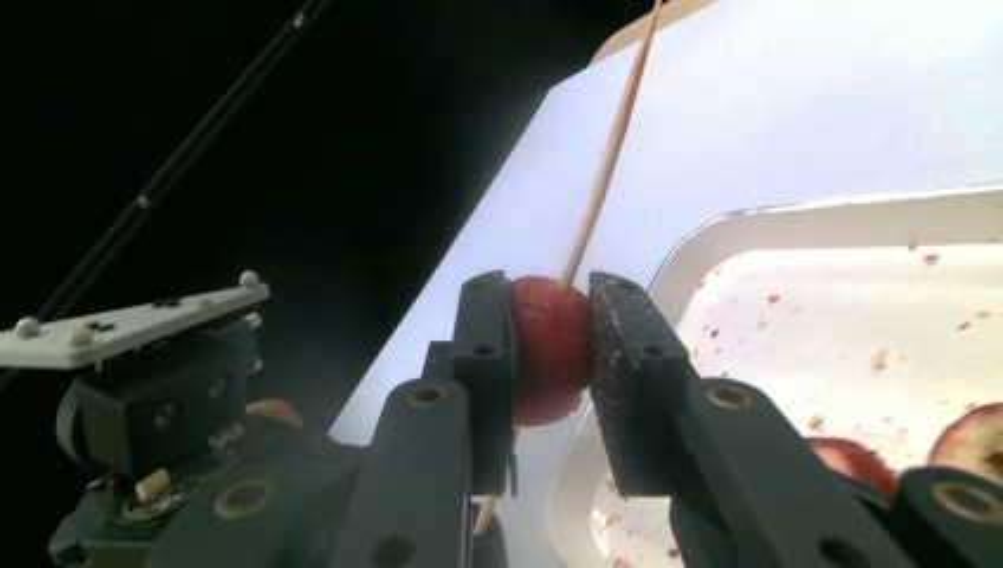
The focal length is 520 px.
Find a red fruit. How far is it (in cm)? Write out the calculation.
Pixel: (552, 315)
Opposite edges: (548, 279), (554, 418)
Size in the image = √((554 - 548)² + (418 - 279)²) = 139 px
Real size ≈ 2.7 cm
Distance from the camera = focal length × real size / size in the image = 520 × 2.7 / 139 = 10.1 cm
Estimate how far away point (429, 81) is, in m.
1.168
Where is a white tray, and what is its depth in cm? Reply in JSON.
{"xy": [831, 301], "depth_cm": 17.1}
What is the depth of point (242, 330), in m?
0.179
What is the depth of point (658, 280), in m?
0.221
